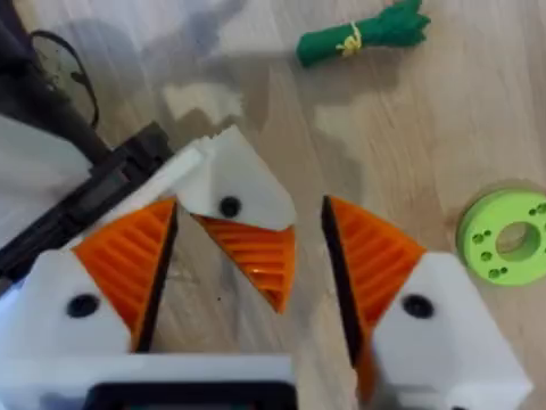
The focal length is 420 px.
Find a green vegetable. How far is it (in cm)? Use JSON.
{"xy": [365, 33], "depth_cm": 31.7}
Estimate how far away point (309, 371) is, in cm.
43.4
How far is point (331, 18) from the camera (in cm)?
33.4
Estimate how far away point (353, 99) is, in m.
0.352
